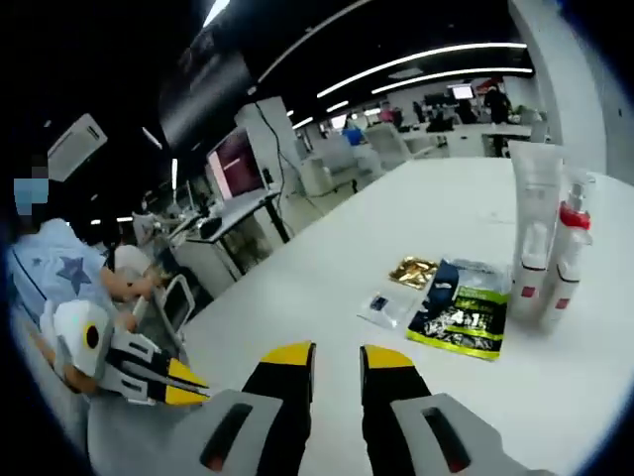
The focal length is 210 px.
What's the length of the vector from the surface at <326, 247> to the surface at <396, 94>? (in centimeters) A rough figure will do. My estimate is 613 cm.
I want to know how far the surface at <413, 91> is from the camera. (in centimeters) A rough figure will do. It's roughly 415 cm from the lens.
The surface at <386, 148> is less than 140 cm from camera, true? No.
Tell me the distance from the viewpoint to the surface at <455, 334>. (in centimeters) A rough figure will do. Depth: 19 cm.
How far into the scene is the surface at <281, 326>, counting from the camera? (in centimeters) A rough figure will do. About 31 cm from the camera.
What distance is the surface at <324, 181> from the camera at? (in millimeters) Roughly 3163 mm from the viewpoint.
